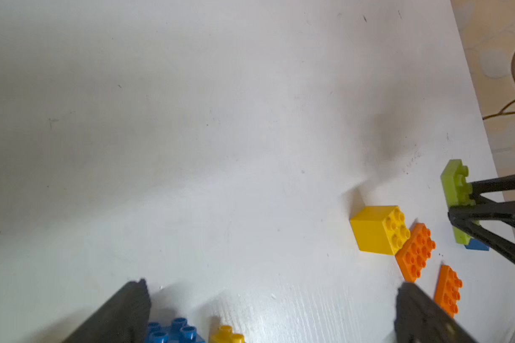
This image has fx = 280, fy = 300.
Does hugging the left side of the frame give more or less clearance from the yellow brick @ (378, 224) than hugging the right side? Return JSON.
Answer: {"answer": "more"}
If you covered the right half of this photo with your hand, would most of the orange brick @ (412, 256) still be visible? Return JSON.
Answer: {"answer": "no"}
